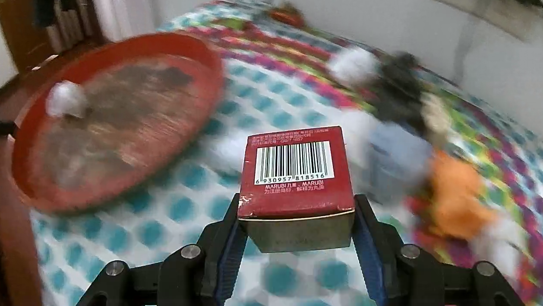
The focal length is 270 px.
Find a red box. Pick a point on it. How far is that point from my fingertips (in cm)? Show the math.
Where the fingertips would meet: at (301, 205), depth ≈ 12.9 cm
Red box: at (296, 191), depth ≈ 9.8 cm
Forward = object depth - fingertip depth = 9.8 - 12.9 = -3.1 cm
Right of the fingertips ≈ -0.2 cm
Down from the fingertips ≈ -1.4 cm
Straight-line distance = √(forward² + right² + down²) = √((-3.1)² + (-0.2)² + (-1.4)²) = 3.4 cm
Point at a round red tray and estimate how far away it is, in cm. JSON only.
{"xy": [154, 90], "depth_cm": 31.3}
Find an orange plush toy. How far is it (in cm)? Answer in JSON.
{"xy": [459, 214], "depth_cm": 16.2}
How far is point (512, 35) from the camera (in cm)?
24.9
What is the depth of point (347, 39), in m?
0.425
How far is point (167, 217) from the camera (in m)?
0.192
